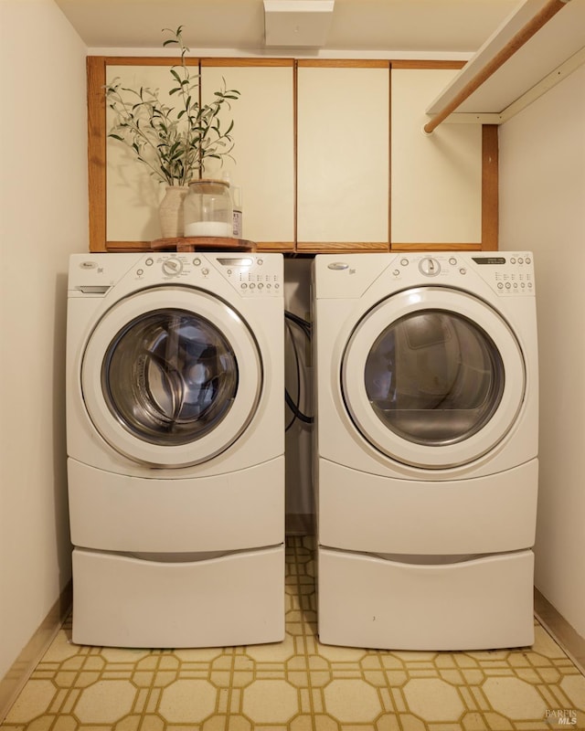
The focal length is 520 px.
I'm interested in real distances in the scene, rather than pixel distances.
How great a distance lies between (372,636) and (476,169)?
171cm

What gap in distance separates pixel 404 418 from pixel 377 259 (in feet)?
1.56

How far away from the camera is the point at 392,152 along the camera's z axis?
1980 mm

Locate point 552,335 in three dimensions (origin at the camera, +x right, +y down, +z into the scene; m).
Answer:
(0.83, -0.10, 1.65)

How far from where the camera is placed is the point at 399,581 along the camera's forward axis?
1520 mm

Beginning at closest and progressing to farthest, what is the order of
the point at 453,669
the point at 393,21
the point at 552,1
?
the point at 552,1, the point at 453,669, the point at 393,21

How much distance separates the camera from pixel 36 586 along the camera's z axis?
1.50m

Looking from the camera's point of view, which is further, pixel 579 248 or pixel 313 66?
pixel 313 66

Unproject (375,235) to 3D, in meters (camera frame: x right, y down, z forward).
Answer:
(0.32, -0.50, 2.00)

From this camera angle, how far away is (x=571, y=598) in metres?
1.52

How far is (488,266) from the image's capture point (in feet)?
4.91

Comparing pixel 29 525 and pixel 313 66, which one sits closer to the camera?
pixel 29 525

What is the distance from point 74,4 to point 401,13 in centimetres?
108

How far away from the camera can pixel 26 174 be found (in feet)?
4.82

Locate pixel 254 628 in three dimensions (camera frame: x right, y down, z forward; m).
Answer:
(-0.11, 0.78, 1.54)

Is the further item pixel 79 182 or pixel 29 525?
pixel 79 182

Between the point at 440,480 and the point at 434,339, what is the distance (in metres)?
0.41

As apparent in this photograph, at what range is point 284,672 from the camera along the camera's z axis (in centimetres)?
144

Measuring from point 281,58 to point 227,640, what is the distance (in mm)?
2025

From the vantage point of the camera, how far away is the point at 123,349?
1519mm

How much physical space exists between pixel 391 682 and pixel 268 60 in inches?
83.4

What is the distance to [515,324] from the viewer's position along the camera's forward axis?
1.48 metres

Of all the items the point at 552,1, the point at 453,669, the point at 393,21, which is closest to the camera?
the point at 552,1
